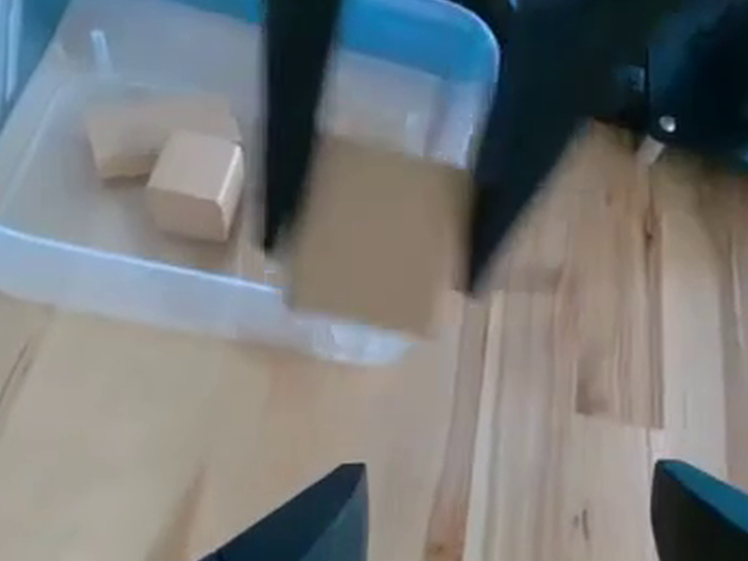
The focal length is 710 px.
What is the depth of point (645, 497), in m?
0.31
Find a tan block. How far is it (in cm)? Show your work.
Location: (382, 217)
Endpoints: (357, 322), (395, 153)
Size in the image = √((395 - 357)² + (322 - 153)²) = 173 px
Physical size ≈ 3.0 cm
Distance from the camera = focal length × physical size / size in the image = 710 × 3.0 / 173 = 12.3 cm
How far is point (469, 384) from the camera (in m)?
0.31
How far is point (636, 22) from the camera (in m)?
0.11
